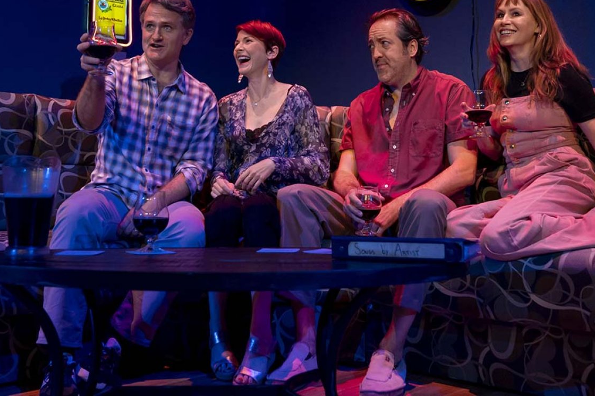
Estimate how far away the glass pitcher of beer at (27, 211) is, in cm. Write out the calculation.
Edge pixels: (31, 156), (32, 255)
Real size ≈ 22.5 cm
Size in the image = √((32 − 31)² + (255 − 156)²) = 99 px
Focal length ≈ 680 px
Distance from the camera = focal length × real size / size in the image = 680 × 22.5 / 99 = 154.5 cm
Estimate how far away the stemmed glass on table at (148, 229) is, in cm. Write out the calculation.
Edge pixels: (152, 195), (151, 255)
Real size ≈ 14.3 cm
Size in the image = √((152 − 151)² + (255 − 195)²) = 60 px
Distance from the camera = focal length × real size / size in the image = 680 × 14.3 / 60 = 162.1 cm
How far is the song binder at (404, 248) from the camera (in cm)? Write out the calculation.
Edge pixels: (331, 247), (479, 250)
Real size ≈ 28.7 cm
Size in the image = √((479 − 331)² + (250 − 247)²) = 148 px
Distance from the camera = focal length × real size / size in the image = 680 × 28.7 / 148 = 131.9 cm
